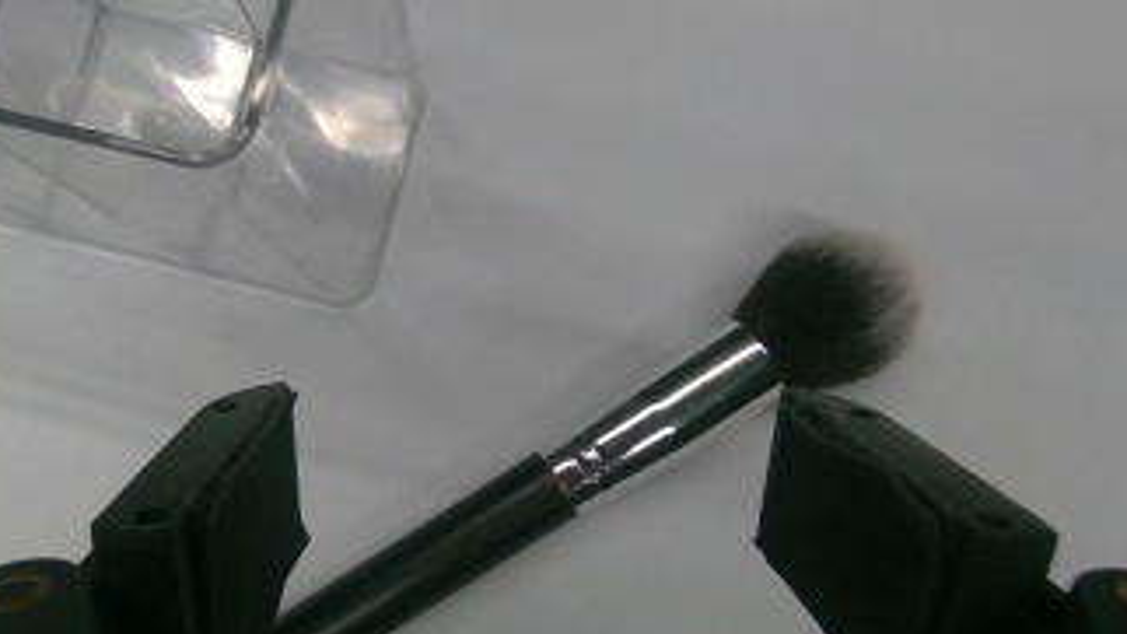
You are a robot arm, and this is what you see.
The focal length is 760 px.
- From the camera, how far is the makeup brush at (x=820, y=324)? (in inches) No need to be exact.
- 6 inches
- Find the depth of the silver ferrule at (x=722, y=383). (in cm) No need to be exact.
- 16 centimeters
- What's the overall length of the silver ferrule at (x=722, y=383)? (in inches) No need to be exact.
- 2 inches
